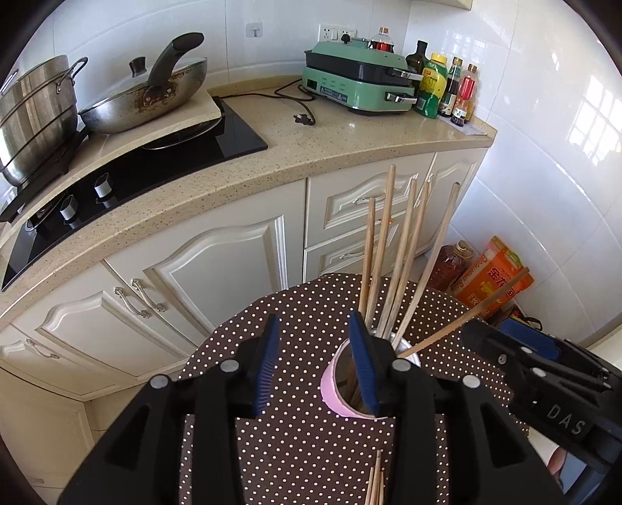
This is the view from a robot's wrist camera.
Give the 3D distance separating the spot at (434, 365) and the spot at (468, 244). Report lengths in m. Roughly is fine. 0.92 m.
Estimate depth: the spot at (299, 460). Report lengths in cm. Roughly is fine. 20 cm.
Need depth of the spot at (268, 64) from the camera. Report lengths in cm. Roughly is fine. 63 cm.
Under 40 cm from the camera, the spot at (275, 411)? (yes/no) Yes.
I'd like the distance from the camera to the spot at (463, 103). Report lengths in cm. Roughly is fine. 57 cm.
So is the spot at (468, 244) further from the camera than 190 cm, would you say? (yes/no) No.
